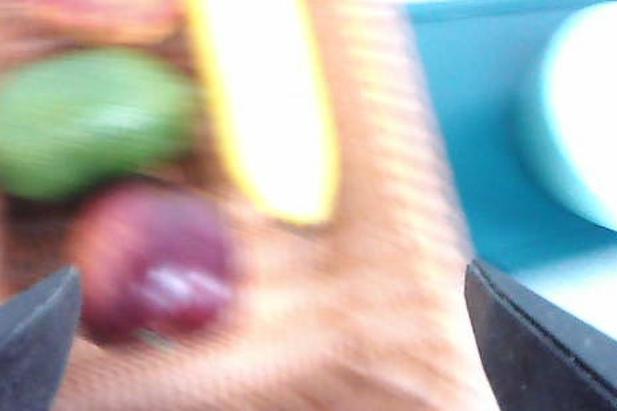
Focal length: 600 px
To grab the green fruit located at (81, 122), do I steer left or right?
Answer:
left
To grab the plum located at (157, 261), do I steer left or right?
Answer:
left
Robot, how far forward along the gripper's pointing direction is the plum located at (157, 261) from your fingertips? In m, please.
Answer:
0.071
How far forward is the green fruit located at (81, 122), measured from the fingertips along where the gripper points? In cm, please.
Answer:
10.1
